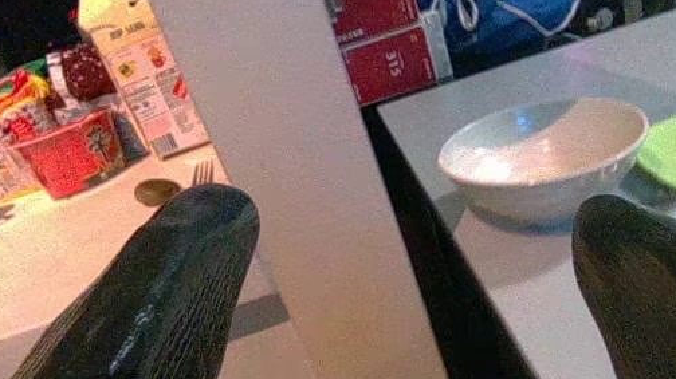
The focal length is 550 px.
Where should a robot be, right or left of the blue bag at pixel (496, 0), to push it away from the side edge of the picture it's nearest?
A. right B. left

A

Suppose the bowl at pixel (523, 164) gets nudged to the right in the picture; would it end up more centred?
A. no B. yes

A

